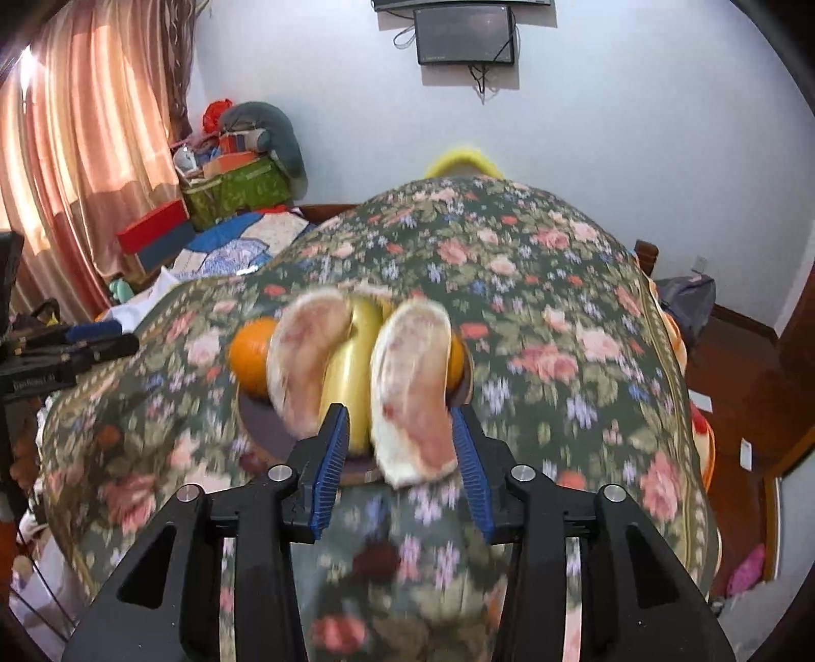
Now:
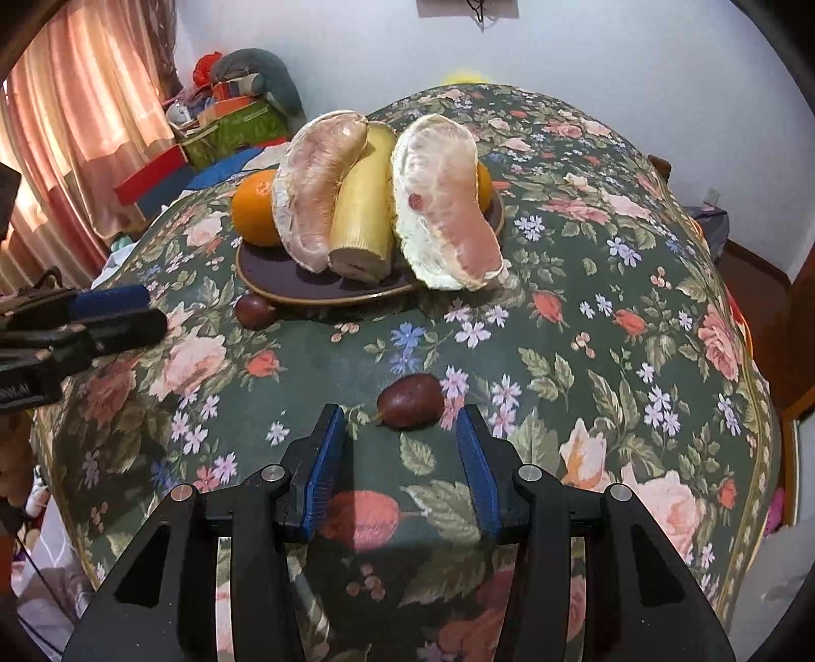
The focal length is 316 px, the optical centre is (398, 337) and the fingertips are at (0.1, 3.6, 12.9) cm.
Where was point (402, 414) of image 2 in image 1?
[370, 572]
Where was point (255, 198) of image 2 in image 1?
[252, 357]
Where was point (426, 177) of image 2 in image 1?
[399, 386]
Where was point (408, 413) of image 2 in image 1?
[374, 571]
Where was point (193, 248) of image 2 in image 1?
[194, 367]
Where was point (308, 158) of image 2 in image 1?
[299, 340]
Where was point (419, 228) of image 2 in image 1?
[391, 431]
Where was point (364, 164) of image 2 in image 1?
[349, 350]
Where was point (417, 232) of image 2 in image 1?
[389, 434]
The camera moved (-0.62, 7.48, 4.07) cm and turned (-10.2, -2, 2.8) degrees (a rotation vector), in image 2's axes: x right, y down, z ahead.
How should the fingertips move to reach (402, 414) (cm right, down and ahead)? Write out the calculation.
In image 1: (370, 572)
Lens distortion: too large to triangulate
Estimated depth ≈ 12.0 cm
Right of the camera = (x − centre x) × depth / focal length = (402 − 398) × 12.0 / 316 = 0.2 cm
Down from the camera = (y − centre y) × depth / focal length = (414 − 337) × 12.0 / 316 = 2.9 cm
Offset = (right, down, depth) − fingertips = (0.2, 2.9, 12.0) − (0.1, 3.6, 12.9) = (0.1, -0.7, -0.9) cm
Is that point where the fingertips would close? yes
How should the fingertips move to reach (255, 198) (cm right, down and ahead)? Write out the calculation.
In image 1: (252, 357)
Lens distortion: too large to triangulate
Estimated depth ≈ 17.9 cm
Right of the camera ≈ -9.4 cm
Down from the camera ≈ -9.2 cm
Offset = (right, down, depth) − fingertips = (-9.4, -9.2, 17.9) − (0.1, 3.6, 12.9) = (-9.5, -12.8, 5.0) cm
Is that point where the fingertips would close? no
